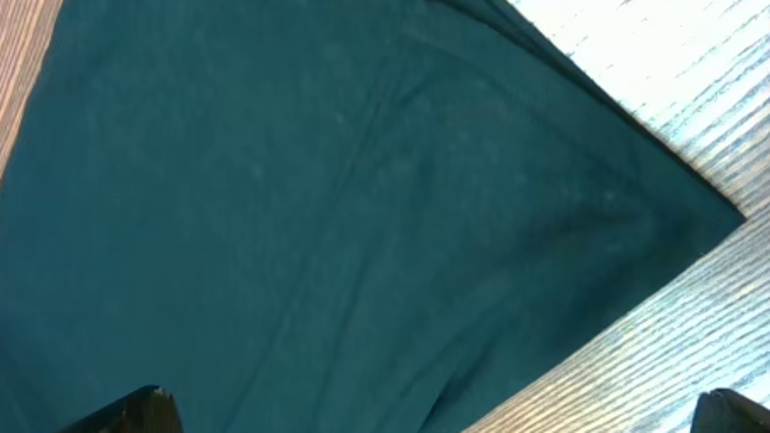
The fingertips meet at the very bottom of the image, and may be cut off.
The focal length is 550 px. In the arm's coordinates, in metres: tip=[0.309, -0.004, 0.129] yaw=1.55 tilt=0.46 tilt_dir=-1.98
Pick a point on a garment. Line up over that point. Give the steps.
Garment: pixel (340, 209)
Where the gripper would land: (583, 222)
Gap right in the picture ≈ -0.117 m
Gap up in the picture ≈ -0.007 m, after correcting for the viewing angle (in raw pixels, the point is above the landing spot)
Picture right, in the arm's axes = (cos(yaw), sin(yaw)) = (cos(1.55), sin(1.55)) = (0.021, 1.000)
Picture up, in the arm's axes = (-sin(yaw), cos(yaw)) = (-1.000, 0.021)
Move = gap right × picture right + gap up × picture up = -0.117 × (0.021, 1.000) + (-0.007) × (-1.000, 0.021) = (0.005, -0.117) m
Target = tip + move = (0.309, -0.004) + (0.005, -0.117) = (0.314, -0.121) m
Length of the move = √(0.005² + (-0.117)²) = 0.117 m
Lined up before moving (within 0.02 m)? 0.117 ≥ 0.02, so no
